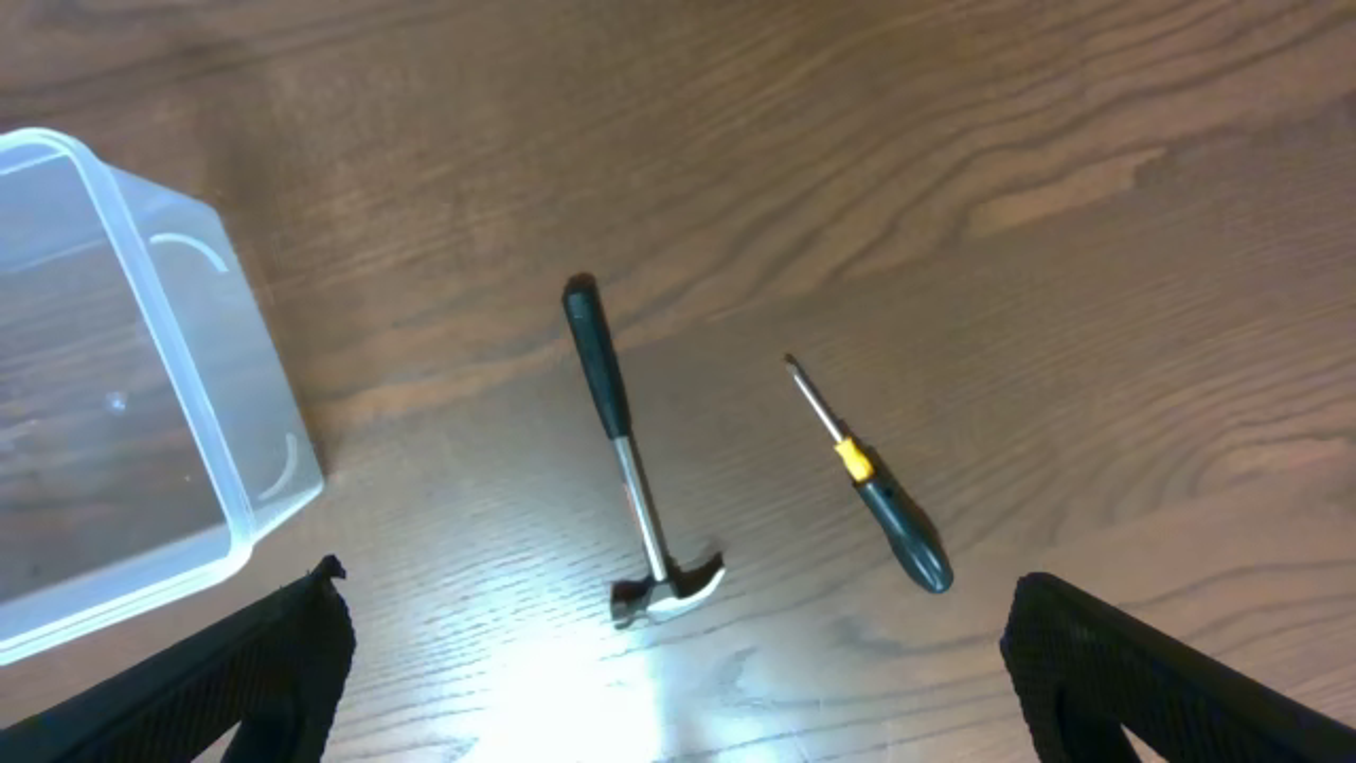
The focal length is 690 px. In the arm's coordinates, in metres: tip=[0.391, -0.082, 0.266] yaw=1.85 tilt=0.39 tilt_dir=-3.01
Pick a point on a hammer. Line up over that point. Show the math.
Hammer: at (657, 596)
Going straight down, the gripper lands at: (642, 423)
Error right in the picture ≈ 0.008 m
Error up in the picture ≈ -0.094 m
Picture right, in the arm's axes = (cos(yaw), sin(yaw)) = (cos(1.85), sin(1.85)) = (-0.276, 0.961)
Picture up, in the arm's axes = (-sin(yaw), cos(yaw)) = (-0.961, -0.276)
Move = error right * picture right + error up * picture up = 0.008 * (-0.276, 0.961) + (-0.094) * (-0.961, -0.276) = (0.088, 0.034) m
Goal = tip + move = (0.391, -0.082) + (0.088, 0.034) = (0.479, -0.048) m
Length of the move = sqrt(0.088^2 + 0.034^2) = 0.094 m
Lined up to begin with (within 0.02 m)? 0.094 >= 0.02, so no
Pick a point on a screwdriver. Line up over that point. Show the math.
Screwdriver: at (916, 547)
Going straight down, the gripper lands at: (642, 423)
Error right in the picture ≈ 0.147 m
Error up in the picture ≈ -0.066 m
Picture right, in the arm's axes = (cos(yaw), sin(yaw)) = (cos(1.85), sin(1.85)) = (-0.276, 0.961)
Picture up, in the arm's axes = (-sin(yaw), cos(yaw)) = (-0.961, -0.276)
Move = error right * picture right + error up * picture up = 0.147 * (-0.276, 0.961) + (-0.066) * (-0.961, -0.276) = (0.023, 0.159) m
Goal = tip + move = (0.391, -0.082) + (0.023, 0.159) = (0.414, 0.077) m
Length of the move = sqrt(0.023^2 + 0.159^2) = 0.161 m
Lined up to begin with (within 0.02 m)? 0.161 >= 0.02, so no
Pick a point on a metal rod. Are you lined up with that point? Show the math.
Metal rod: at (628, 456)
Going straight down, the gripper lands at: (642, 423)
Error right in the picture ≈ -0.007 m
Error up in the picture ≈ -0.018 m
Picture right, in the arm's axes = (cos(yaw), sin(yaw)) = (cos(1.85), sin(1.85)) = (-0.276, 0.961)
Picture up, in the arm's axes = (-sin(yaw), cos(yaw)) = (-0.961, -0.276)
Move = error right * picture right + error up * picture up = -0.007 * (-0.276, 0.961) + (-0.018) * (-0.961, -0.276) = (0.019, -0.002) m
Goal = tip + move = (0.391, -0.082) + (0.019, -0.002) = (0.410, -0.084) m
Length of the move = sqrt(0.019^2 + (-0.002)^2) = 0.019 m
Lined up (within 0.02 m)? 0.019 < 0.02, so yes
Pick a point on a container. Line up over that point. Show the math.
Container: at (157, 456)
Going straight down, the gripper lands at: (642, 423)
Error right in the picture ≈ -0.257 m
Error up in the picture ≈ -0.018 m
Picture right, in the arm's axes = (cos(yaw), sin(yaw)) = (cos(1.85), sin(1.85)) = (-0.276, 0.961)
Picture up, in the arm's axes = (-sin(yaw), cos(yaw)) = (-0.961, -0.276)
Move = error right * picture right + error up * picture up = -0.257 * (-0.276, 0.961) + (-0.018) * (-0.961, -0.276) = (0.088, -0.242) m
Goal = tip + move = (0.391, -0.082) + (0.088, -0.242) = (0.479, -0.324) m
Length of the move = sqrt(0.088^2 + (-0.242)^2) = 0.258 m
Lined up to begin with (within 0.02 m)? 0.258 >= 0.02, so no
